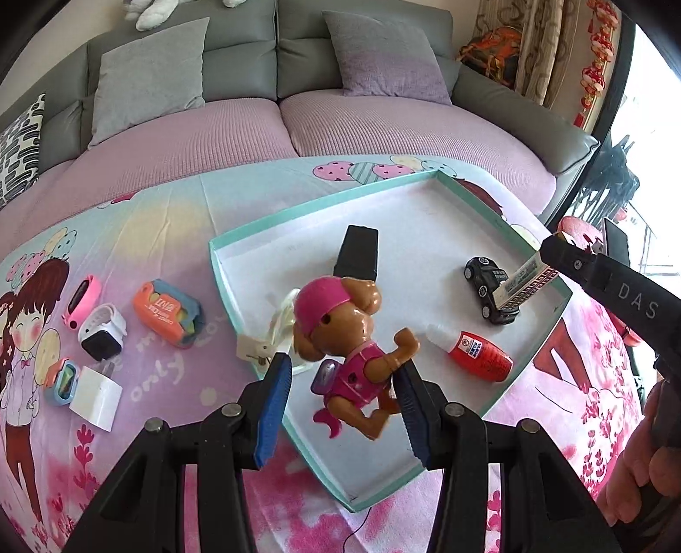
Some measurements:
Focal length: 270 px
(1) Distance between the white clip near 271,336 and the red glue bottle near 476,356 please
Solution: 14.4 cm
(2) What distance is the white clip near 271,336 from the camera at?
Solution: 14.1 cm
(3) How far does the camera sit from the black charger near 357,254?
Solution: 19.7 cm
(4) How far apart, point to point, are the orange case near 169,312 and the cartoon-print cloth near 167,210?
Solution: 17.0 cm
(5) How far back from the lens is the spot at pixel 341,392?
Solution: 10.5 cm
